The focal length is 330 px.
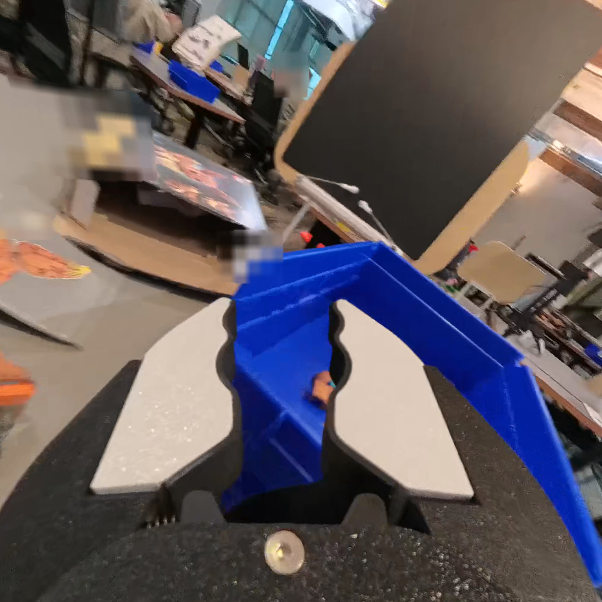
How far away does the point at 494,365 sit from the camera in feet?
1.268

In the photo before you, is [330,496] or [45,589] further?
[330,496]

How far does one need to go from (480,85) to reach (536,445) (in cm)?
50.7

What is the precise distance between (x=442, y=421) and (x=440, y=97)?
0.576 meters

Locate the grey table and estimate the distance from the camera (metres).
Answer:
[98,349], 0.288 metres

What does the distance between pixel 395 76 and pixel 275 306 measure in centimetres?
47.2

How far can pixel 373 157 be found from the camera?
1.762 feet

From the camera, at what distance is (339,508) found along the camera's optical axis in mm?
168

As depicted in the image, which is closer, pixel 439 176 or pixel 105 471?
pixel 105 471

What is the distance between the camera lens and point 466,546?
5.3 centimetres

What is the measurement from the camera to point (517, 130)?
0.498m

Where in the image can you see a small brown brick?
[320, 386]

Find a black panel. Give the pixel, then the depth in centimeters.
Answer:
(443, 103), 51.9 centimeters

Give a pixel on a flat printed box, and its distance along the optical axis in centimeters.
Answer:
[202, 183], 53.7 centimeters

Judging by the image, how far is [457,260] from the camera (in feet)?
7.796

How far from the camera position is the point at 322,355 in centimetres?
33.7

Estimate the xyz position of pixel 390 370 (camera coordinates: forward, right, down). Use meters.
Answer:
(0.092, 0.025, 0.020)

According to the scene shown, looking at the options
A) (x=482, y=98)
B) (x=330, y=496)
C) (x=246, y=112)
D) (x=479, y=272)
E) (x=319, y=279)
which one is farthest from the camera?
(x=246, y=112)

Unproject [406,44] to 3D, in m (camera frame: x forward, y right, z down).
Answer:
(0.533, 0.155, -0.382)

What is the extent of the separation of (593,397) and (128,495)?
219.2 cm

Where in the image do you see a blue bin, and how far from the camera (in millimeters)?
(422,314), 410 millimeters

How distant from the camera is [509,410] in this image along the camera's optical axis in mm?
294
